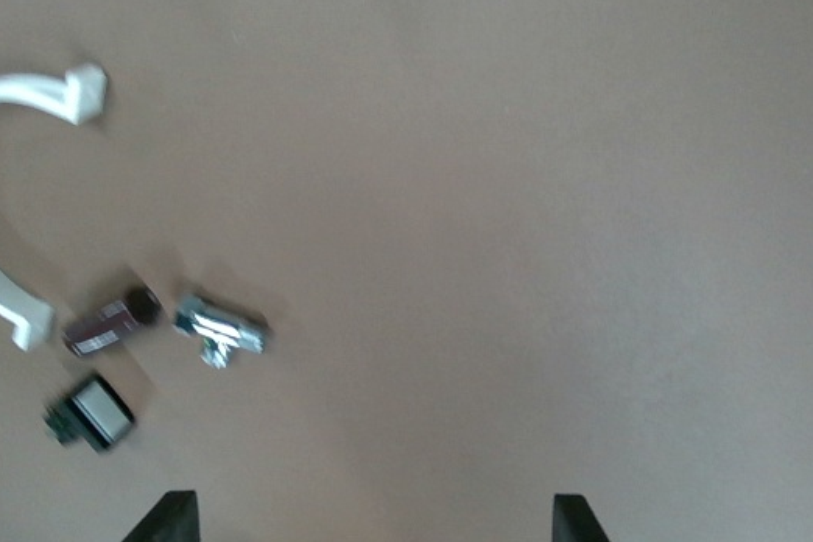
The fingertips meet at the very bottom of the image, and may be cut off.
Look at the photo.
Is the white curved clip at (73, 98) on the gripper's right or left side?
left
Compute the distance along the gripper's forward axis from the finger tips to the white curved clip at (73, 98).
0.182 metres
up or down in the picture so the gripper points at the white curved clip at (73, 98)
up
